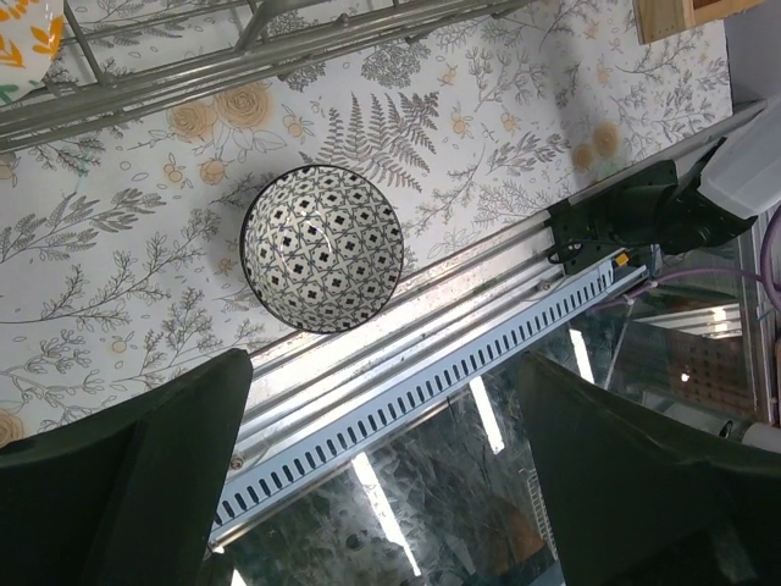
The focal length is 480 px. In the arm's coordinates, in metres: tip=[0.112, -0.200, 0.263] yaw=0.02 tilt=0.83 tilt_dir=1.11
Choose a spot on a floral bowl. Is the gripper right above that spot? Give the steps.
Floral bowl: pixel (321, 241)
Where the gripper would land: (262, 289)
Gap right in the image ≈ 0.043 m
Gap up in the image ≈ 0.030 m
Image right, in the arm's axes = (cos(yaw), sin(yaw)) = (cos(0.02), sin(0.02)) = (1.000, 0.020)
Image up, in the arm's axes = (-sin(yaw), cos(yaw)) = (-0.020, 1.000)
Move = gap right × image right + gap up × image up = 0.043 × (1.000, 0.020) + 0.030 × (-0.020, 1.000) = (0.042, 0.031) m
Target = tip + move = (0.112, -0.200) + (0.042, 0.031) = (0.154, -0.169) m
Length of the move = √(0.042² + 0.031²) = 0.052 m
Lined up (within 0.02 m)? 0.052 ≥ 0.02, so no
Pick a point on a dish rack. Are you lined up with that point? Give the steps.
Dish rack: pixel (61, 110)
Where the gripper would land: (262, 289)
Gap right in the image ≈ -0.090 m
Gap up in the image ≈ 0.086 m
Image right, in the arm's axes = (cos(yaw), sin(yaw)) = (cos(0.02), sin(0.02)) = (1.000, 0.020)
Image up, in the arm's axes = (-sin(yaw), cos(yaw)) = (-0.020, 1.000)
Move = gap right × image right + gap up × image up = -0.090 × (1.000, 0.020) + 0.086 × (-0.020, 1.000) = (-0.092, 0.084) m
Target = tip + move = (0.112, -0.200) + (-0.092, 0.084) = (0.020, -0.116) m
Length of the move = √((-0.092)² + 0.084²) = 0.125 m
Lined up (within 0.02 m)? 0.125 ≥ 0.02, so no
